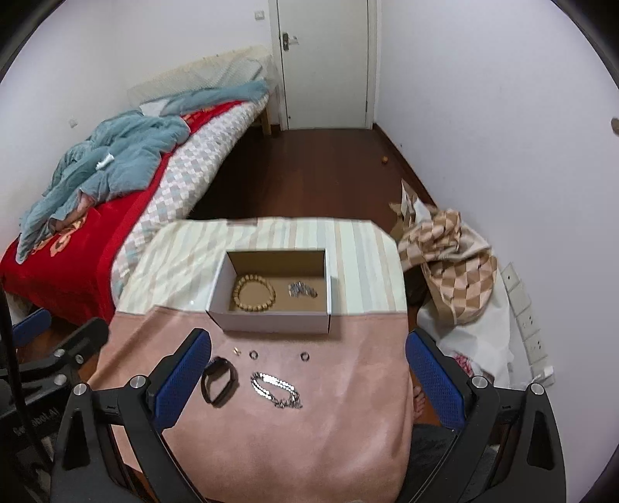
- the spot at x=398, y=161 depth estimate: 163.7 centimetres
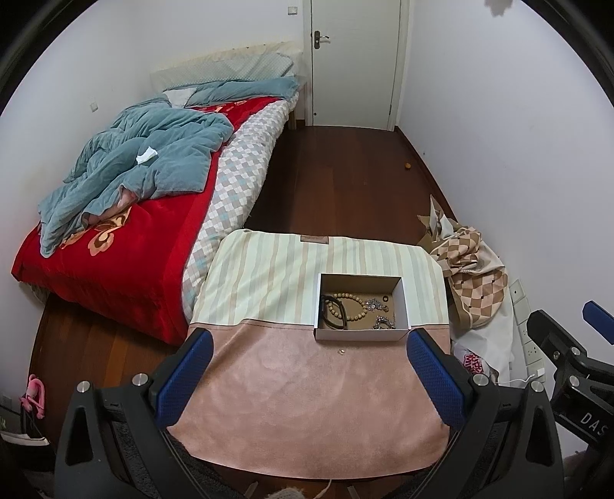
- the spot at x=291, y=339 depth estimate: 46.4 centimetres
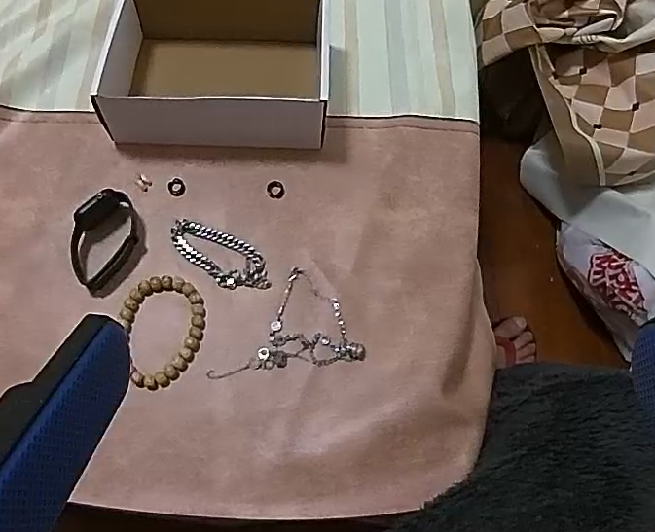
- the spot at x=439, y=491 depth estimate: 39.8 centimetres
